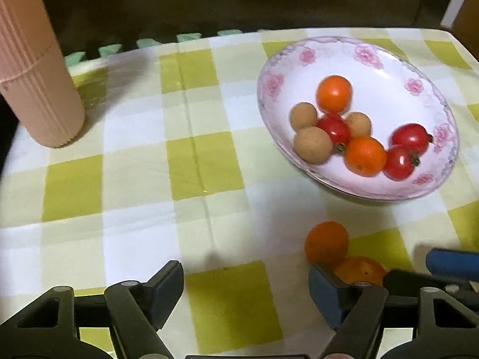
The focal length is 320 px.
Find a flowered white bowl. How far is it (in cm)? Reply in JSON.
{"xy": [390, 89], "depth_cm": 28.1}
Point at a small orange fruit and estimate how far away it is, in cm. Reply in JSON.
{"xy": [327, 243], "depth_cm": 19.6}
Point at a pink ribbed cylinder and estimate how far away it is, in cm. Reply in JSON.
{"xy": [49, 112], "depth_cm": 20.6}
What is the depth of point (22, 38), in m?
0.146
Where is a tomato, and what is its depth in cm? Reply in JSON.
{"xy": [413, 136], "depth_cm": 23.0}
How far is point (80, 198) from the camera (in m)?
0.225
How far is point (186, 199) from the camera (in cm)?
23.2
